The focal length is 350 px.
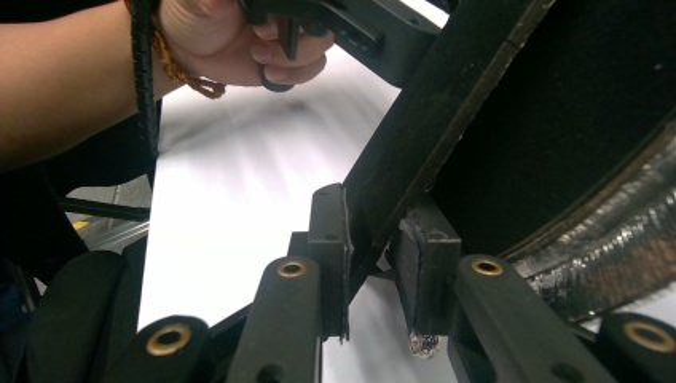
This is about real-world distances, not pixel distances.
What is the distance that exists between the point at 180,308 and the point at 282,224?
61mm

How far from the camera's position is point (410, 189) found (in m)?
0.084

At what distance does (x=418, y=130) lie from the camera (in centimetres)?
9.0

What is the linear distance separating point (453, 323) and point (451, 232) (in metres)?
0.020

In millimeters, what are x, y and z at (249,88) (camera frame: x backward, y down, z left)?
(-302, -91, 76)

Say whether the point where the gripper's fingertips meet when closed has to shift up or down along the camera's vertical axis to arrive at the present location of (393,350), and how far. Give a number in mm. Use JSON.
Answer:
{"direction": "down", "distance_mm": 49}

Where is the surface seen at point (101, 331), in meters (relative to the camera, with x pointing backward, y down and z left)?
(-0.220, 0.089, 0.151)

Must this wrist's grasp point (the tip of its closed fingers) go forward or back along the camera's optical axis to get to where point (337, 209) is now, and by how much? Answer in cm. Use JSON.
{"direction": "back", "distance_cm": 2.1}

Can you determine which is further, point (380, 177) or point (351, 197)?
point (351, 197)

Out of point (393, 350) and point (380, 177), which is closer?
point (380, 177)

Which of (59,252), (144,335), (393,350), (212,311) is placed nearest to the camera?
(144,335)

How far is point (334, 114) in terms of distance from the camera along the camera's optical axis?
0.238m

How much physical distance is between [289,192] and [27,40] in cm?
20.8

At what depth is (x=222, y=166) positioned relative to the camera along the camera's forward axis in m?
0.230

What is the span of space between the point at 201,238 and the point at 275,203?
0.144 ft

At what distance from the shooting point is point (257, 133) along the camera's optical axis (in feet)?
0.810

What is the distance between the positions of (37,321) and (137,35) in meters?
0.193

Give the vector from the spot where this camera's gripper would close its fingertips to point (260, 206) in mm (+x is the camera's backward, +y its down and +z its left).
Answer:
(-80, 0, 51)

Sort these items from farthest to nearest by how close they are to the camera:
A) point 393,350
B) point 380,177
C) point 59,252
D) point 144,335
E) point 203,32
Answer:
1. point 59,252
2. point 203,32
3. point 393,350
4. point 380,177
5. point 144,335

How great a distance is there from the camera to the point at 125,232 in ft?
3.844

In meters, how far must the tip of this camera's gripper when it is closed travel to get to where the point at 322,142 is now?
0.115

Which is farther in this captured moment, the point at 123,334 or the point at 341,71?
the point at 341,71

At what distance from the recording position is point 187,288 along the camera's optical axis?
0.166 m

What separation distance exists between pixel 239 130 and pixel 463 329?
0.222m

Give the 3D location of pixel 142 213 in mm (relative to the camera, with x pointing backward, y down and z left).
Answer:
(-1159, 69, 653)

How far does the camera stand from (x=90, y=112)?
0.251 meters

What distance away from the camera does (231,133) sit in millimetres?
256
